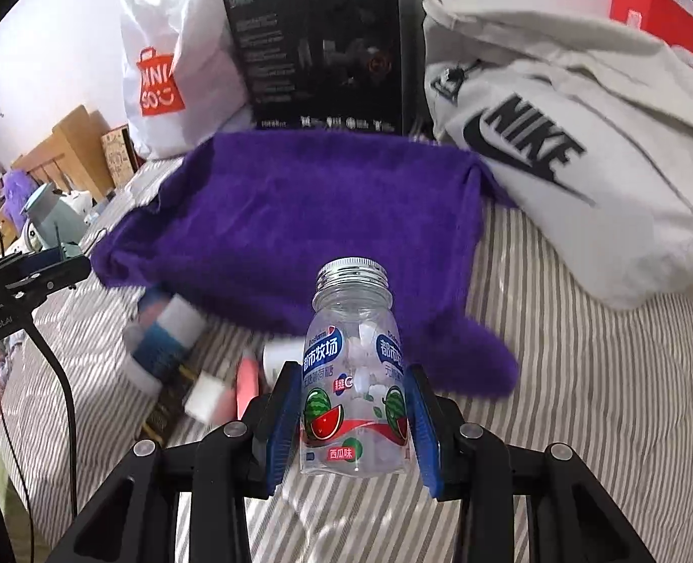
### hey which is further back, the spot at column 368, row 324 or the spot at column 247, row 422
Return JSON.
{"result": "spot at column 368, row 324"}

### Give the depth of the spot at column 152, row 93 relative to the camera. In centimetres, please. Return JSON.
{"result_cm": 28.7}

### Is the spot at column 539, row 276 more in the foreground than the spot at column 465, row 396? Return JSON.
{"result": false}

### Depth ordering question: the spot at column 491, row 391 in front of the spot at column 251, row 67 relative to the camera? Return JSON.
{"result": true}

